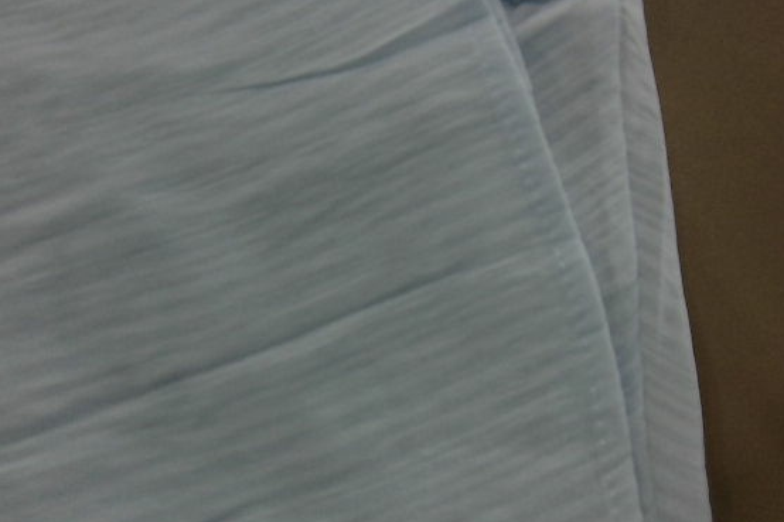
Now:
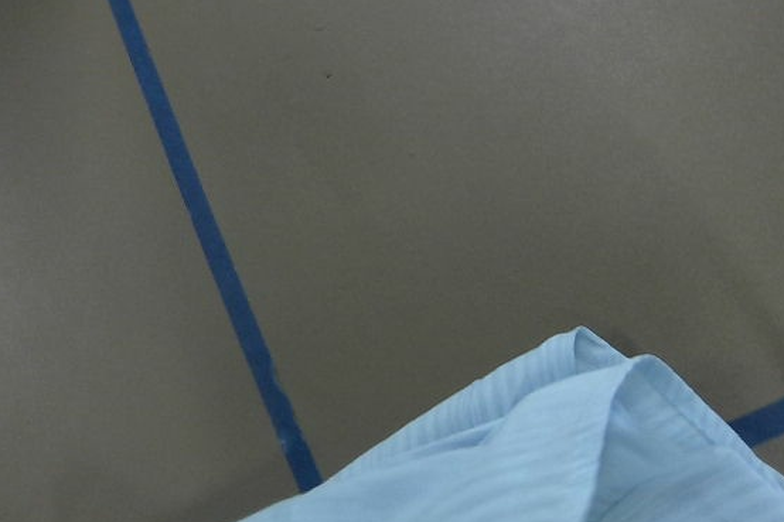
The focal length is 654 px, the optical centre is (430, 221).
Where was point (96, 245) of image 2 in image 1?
out of view
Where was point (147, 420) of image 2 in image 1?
out of view
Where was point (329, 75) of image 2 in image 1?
out of view
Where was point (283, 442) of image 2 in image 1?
out of view
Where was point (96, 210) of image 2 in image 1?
out of view
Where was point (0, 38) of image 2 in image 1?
out of view
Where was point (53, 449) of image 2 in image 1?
out of view
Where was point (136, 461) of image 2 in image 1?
out of view
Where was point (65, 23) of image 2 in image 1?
out of view
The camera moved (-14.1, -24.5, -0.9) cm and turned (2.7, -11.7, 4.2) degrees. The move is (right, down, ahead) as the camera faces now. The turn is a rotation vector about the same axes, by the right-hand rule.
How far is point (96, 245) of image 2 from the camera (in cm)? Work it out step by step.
In image 1: out of view, so can't triangulate
Depth ≈ 27.8 cm
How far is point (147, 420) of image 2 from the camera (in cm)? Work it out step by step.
In image 1: out of view, so can't triangulate
Depth ≈ 25.7 cm
